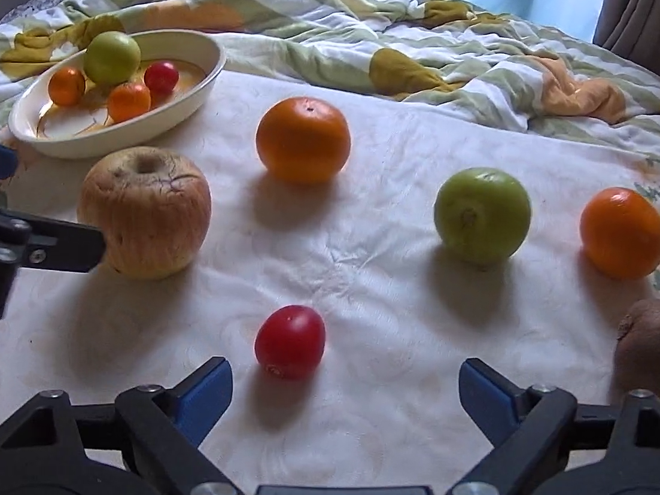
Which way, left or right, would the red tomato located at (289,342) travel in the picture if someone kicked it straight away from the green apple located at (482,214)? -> left
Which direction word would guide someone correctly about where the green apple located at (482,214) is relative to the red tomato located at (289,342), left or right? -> right
